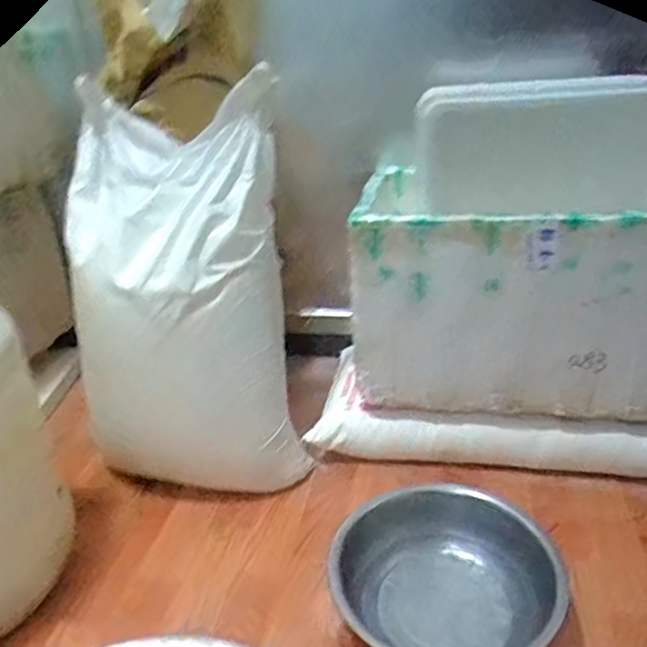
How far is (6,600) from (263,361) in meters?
0.580

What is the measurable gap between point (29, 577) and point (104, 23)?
1.142 meters

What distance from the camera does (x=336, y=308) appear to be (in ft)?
5.349

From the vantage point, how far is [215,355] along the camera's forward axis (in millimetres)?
1153

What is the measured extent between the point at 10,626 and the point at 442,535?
0.715 meters

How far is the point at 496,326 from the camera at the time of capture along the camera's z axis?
3.684 ft

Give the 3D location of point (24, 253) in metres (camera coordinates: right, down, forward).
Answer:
(-0.748, -0.174, 1.498)

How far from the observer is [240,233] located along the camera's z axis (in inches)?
41.81

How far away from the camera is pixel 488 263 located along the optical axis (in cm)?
103.9

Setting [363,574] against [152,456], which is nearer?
[363,574]

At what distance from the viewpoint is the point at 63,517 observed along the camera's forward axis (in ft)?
3.349

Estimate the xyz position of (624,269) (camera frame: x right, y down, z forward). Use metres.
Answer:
(0.497, -0.089, 0.986)

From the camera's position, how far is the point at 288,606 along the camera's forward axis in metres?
0.995

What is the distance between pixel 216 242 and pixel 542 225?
1.812 ft

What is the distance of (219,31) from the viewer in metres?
1.212

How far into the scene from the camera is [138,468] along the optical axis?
124.3 centimetres

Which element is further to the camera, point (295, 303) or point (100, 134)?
point (295, 303)

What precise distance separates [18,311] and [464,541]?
1229 mm

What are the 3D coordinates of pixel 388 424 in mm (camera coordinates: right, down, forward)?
(138, 215, 1269)

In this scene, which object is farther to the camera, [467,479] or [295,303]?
[295,303]

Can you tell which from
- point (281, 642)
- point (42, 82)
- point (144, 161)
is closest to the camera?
point (281, 642)

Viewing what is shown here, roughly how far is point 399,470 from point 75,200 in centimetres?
84.9

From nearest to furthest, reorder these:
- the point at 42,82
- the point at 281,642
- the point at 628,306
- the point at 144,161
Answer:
the point at 281,642
the point at 628,306
the point at 144,161
the point at 42,82
